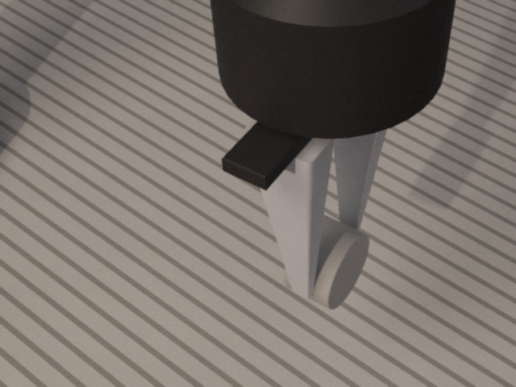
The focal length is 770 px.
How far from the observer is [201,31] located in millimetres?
581

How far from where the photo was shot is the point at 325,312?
0.422 m

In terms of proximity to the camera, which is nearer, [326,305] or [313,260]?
[313,260]

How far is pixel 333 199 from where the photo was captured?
47.4cm

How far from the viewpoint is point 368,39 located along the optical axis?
0.195m

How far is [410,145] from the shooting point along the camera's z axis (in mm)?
506

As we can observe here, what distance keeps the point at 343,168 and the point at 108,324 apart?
0.178 m

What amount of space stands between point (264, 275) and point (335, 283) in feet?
0.440

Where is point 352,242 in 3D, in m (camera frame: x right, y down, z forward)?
(0.037, 0.019, 0.305)

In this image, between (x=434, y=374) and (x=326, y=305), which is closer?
(x=326, y=305)

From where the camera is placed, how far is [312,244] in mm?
273

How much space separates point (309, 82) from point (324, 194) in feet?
0.196

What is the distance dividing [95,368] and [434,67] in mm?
256

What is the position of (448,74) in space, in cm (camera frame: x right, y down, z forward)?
(13.6, -8.5, 55.3)

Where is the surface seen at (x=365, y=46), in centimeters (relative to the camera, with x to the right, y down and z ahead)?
(2.7, -3.7, 19.7)

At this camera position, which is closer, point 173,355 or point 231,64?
point 231,64

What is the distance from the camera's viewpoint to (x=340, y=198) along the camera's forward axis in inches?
12.43

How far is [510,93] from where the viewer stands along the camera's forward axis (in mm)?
541

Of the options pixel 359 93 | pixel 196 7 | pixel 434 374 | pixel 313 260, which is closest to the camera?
pixel 359 93

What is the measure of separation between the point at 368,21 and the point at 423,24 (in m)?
0.018

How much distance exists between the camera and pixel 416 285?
0.434m

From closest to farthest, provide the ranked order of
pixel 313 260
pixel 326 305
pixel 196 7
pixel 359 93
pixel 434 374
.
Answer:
pixel 359 93 < pixel 313 260 < pixel 326 305 < pixel 434 374 < pixel 196 7
